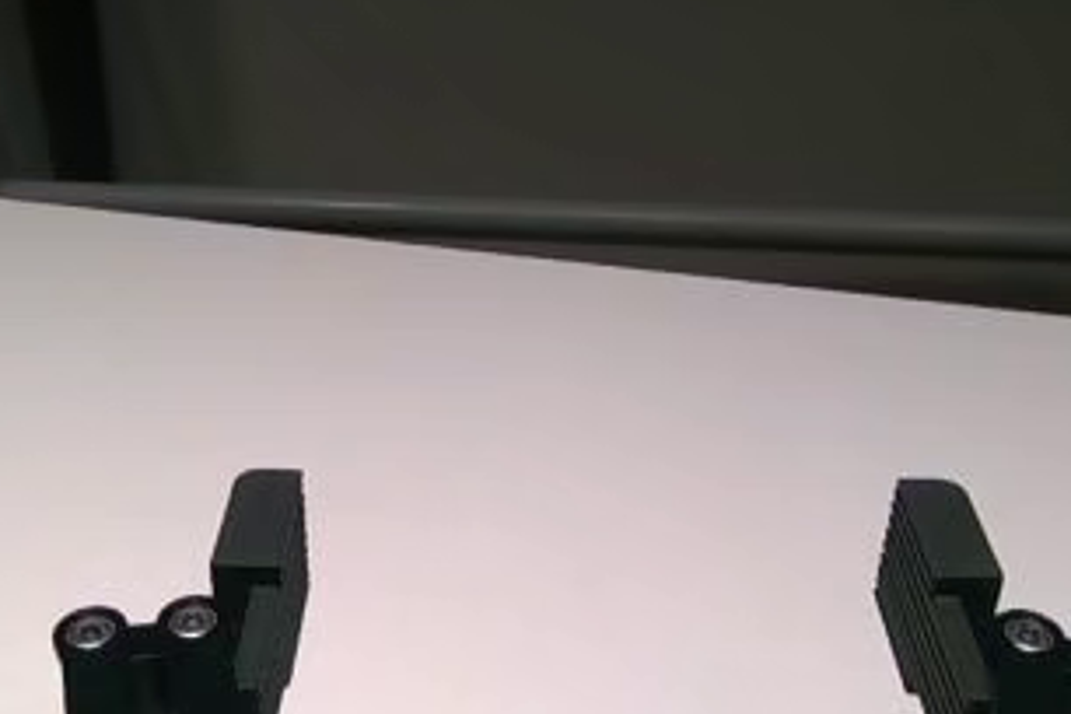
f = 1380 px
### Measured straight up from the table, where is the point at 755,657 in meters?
About 0.00 m

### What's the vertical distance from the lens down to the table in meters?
About 0.22 m

